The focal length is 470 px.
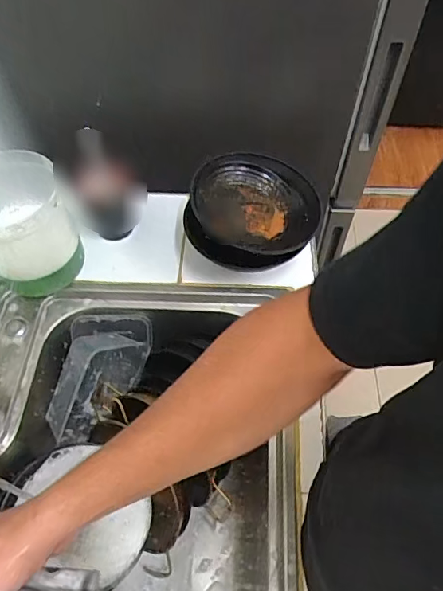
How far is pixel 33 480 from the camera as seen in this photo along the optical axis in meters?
0.60

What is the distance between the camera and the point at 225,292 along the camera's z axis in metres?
0.66

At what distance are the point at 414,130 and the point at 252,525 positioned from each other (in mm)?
1756

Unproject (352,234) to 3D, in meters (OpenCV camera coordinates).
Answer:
(0.435, -0.202, 1.556)

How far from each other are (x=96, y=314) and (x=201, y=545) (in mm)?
361

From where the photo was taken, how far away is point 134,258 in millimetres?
720

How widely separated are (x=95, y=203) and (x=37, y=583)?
0.49 meters

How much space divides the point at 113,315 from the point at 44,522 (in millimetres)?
365

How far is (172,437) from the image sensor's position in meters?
0.34

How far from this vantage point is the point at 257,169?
0.67 meters

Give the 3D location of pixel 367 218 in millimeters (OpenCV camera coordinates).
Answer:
(556, -293, 1783)

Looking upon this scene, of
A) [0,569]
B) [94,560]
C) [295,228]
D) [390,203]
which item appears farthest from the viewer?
[390,203]

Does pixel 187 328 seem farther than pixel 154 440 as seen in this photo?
Yes

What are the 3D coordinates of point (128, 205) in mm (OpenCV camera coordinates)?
(-143, -139, 722)

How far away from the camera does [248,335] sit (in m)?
0.35

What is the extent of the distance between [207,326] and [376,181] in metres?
1.37

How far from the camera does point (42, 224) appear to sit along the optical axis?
56.0 cm

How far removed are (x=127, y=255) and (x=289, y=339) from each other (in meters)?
0.44

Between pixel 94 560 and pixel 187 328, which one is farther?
pixel 187 328

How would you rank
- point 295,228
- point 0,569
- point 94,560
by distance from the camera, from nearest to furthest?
point 0,569, point 94,560, point 295,228

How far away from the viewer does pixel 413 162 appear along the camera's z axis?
71.43 inches

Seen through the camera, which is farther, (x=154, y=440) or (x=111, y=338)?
(x=111, y=338)

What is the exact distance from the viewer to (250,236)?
0.64 metres
